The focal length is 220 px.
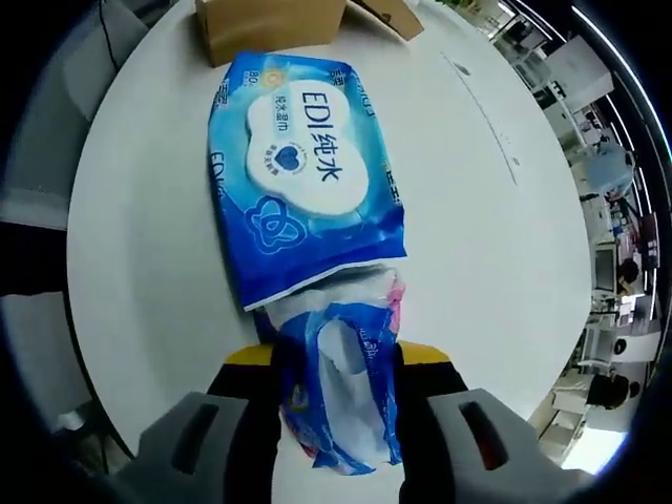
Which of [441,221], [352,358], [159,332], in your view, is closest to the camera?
[352,358]

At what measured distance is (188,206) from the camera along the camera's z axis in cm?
13.7

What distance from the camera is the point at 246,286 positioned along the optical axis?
103 millimetres

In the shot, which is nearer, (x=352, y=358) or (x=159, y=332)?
(x=352, y=358)

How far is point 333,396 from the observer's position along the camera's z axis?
0.085 meters

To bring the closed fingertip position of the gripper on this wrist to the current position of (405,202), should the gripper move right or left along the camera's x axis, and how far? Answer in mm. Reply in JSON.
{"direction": "right", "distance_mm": 48}

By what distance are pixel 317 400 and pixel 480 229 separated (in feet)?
0.719

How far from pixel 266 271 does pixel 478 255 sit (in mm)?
201

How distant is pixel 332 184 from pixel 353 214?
0.071 feet

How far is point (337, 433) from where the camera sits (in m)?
0.081

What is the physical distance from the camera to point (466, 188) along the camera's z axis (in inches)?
8.02

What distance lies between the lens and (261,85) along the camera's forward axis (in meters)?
0.124

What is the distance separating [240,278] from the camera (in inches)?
4.04

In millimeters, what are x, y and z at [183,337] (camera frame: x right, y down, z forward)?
(-111, 65, 123)

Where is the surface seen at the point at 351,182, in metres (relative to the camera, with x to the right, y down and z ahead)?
(0.009, -0.040, 0.130)

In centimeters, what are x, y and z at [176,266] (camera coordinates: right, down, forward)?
(-11.5, 1.3, 12.9)

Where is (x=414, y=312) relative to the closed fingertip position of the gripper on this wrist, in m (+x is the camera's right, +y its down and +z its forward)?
(0.052, -0.003, 0.041)

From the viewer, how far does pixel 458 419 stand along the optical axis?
0.144 feet

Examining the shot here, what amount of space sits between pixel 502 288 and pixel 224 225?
10.78 inches

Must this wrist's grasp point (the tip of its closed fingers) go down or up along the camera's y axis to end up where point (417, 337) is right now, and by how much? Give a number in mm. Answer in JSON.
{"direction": "down", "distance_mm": 19}

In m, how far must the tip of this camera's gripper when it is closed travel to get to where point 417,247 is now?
0.093

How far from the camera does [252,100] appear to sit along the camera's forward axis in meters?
0.121

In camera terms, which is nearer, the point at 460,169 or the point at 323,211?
the point at 323,211

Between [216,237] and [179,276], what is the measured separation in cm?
4.1

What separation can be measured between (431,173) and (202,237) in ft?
0.675

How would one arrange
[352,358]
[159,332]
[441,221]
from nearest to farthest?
[352,358] → [159,332] → [441,221]
